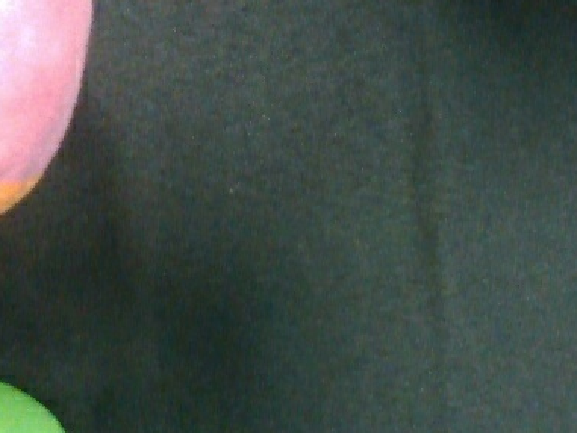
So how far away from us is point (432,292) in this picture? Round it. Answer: 0.22 m
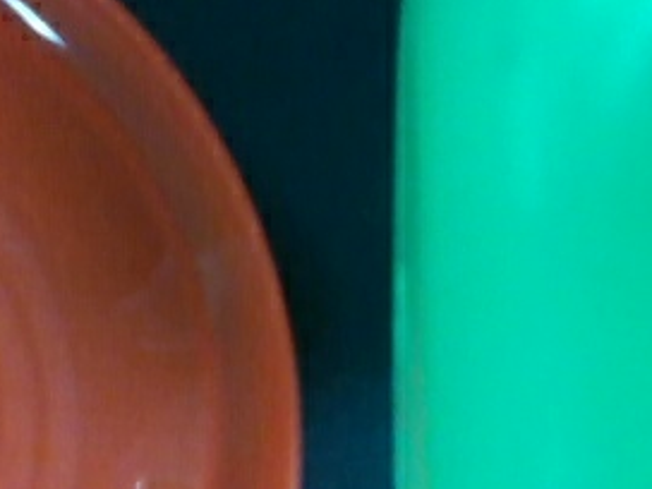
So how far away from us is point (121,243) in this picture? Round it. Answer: 0.23 m
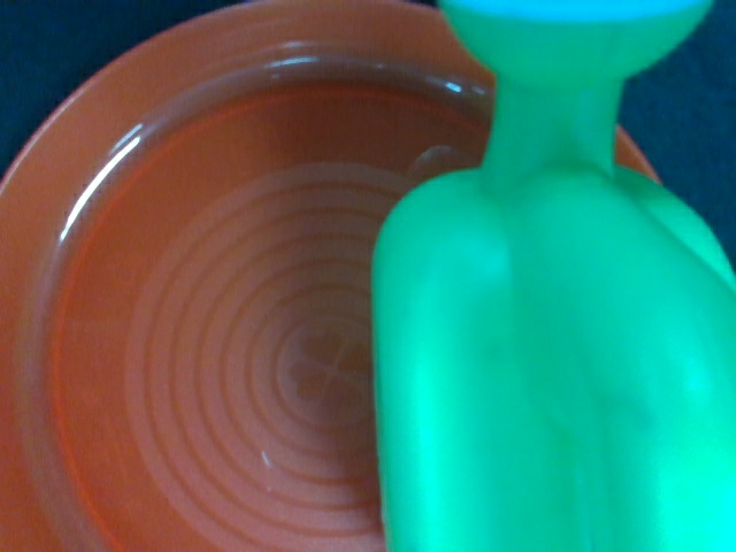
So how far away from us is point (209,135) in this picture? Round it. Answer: 0.19 m
